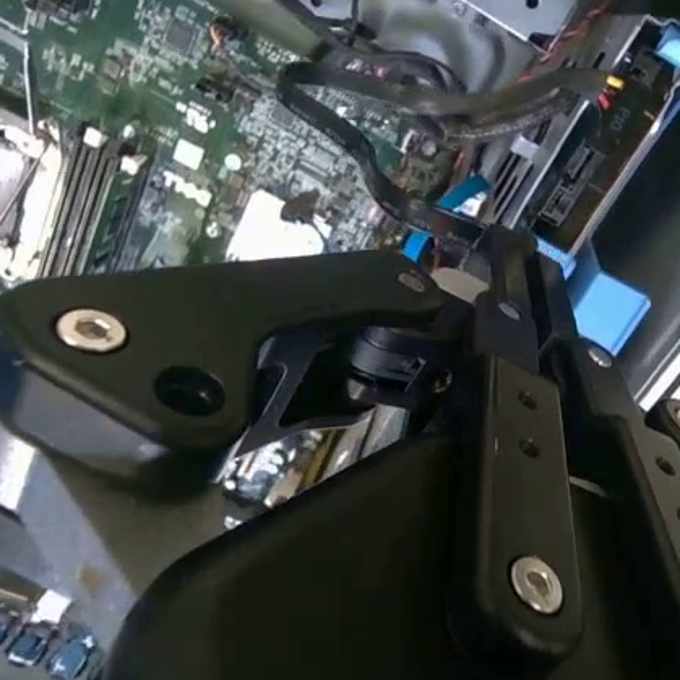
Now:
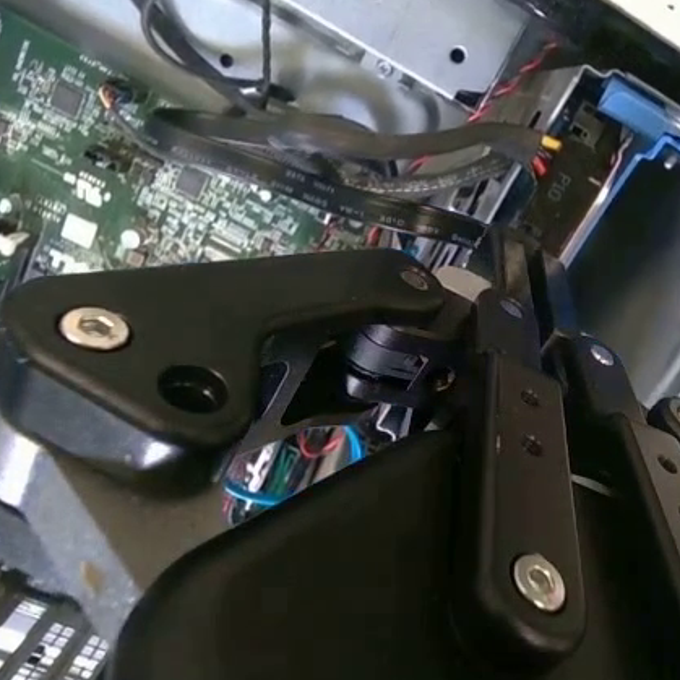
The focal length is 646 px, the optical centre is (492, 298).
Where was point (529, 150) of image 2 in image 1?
[596, 88]
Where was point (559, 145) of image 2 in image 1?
[621, 84]
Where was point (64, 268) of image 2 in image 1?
[175, 187]
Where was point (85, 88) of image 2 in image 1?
[195, 26]
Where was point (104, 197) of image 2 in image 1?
[210, 124]
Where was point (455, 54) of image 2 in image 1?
[530, 0]
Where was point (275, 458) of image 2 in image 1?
hidden
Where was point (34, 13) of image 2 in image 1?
out of view
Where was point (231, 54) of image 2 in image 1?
out of view
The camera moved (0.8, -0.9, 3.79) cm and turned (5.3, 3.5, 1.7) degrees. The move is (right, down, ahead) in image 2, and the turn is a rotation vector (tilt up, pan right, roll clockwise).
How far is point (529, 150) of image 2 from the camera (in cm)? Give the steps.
Same point in image 1: (596, 88)
Lens distortion: small
With the camera's turn undone = (596, 88) rotated by (-5.3, -3.5, -1.7) degrees = (549, 151)
Shift in x = 549 − 529 = 20 px
Pixels from centre = 549 − 492 = 57 px
Depth = (focal length × move right − pixels from centre × move ahead) / shift = (646 × 0.8 − 57 × 3.79) / 20 = (516.8 − 216.03) / 20 = 300.77 / 20 = 15.0 cm
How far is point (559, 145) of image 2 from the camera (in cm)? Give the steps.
Same point in image 1: (621, 84)
Lens distortion: small
With the camera's turn undone = (621, 84) rotated by (-5.3, -3.5, -1.7) degrees = (572, 147)
Shift in x = 572 − 559 = 13 px
Pixels from centre = 572 − 492 = 80 px
Depth = (focal length × move right − pixels from centre × move ahead) / shift = (646 × 0.8 − 80 × 3.79) / 13 = (516.8 − 303.2) / 13 = 213.6 / 13 = 16.4 cm
